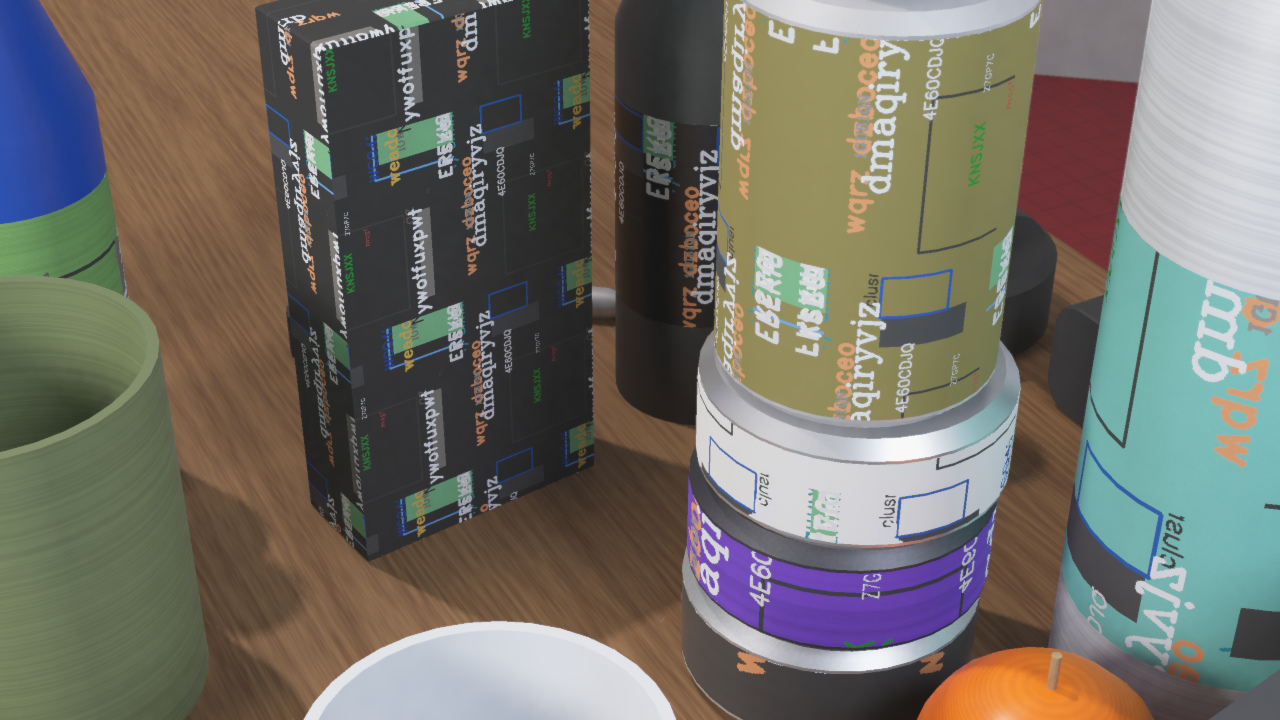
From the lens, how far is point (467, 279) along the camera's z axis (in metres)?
0.558

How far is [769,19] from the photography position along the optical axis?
41.6cm

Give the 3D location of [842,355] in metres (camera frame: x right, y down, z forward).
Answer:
(0.049, -0.001, 0.450)

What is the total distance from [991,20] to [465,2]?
0.168 m

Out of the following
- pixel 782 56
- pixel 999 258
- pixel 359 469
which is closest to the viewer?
pixel 782 56

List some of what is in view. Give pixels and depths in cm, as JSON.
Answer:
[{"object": "box", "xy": [433, 252], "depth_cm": 54.6}]

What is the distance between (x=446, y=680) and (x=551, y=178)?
18.3 cm

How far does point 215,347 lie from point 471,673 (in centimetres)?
29.6

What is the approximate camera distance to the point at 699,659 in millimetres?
527

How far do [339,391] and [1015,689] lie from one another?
221 millimetres

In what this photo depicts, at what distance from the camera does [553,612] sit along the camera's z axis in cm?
56.6

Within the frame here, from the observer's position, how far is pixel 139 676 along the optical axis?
50.2 cm

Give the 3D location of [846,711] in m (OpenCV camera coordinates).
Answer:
(0.056, 0.095, 0.507)

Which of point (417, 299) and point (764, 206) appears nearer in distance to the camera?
point (764, 206)

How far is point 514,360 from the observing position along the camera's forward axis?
1.919 feet

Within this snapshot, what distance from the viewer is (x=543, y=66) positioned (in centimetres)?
54.0

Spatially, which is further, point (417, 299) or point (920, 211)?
point (417, 299)

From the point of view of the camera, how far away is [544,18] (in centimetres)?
53.3
